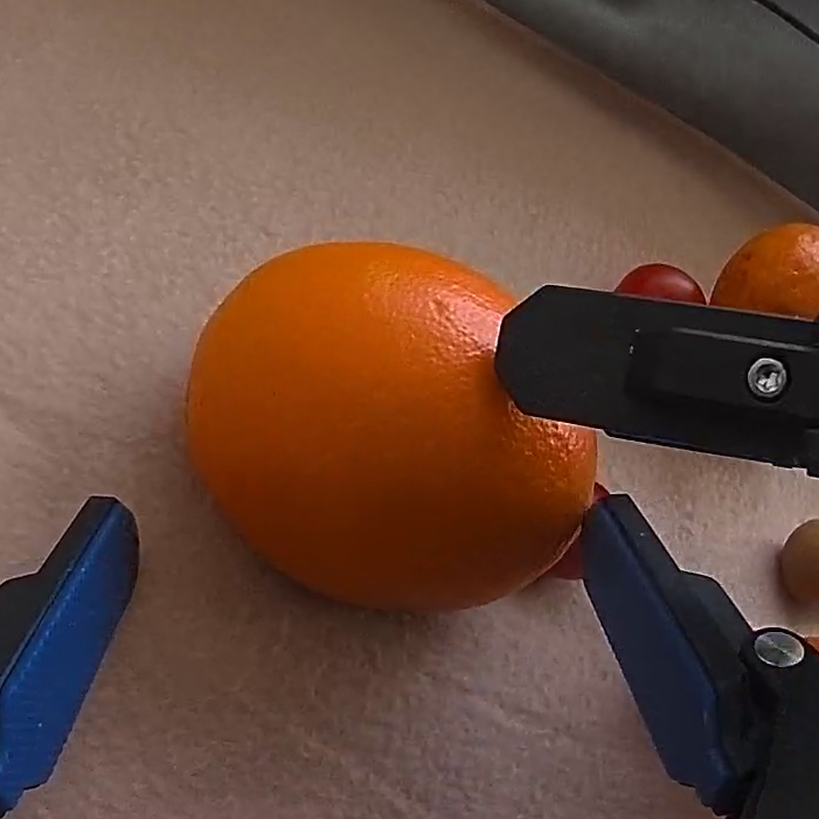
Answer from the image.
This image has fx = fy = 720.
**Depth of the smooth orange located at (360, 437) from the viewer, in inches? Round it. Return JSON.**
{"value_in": 4}

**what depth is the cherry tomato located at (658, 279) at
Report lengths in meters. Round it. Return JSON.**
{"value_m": 0.21}

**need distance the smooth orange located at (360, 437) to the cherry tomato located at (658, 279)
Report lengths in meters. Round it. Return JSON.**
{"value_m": 0.15}

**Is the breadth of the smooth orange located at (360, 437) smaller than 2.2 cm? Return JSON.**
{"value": false}

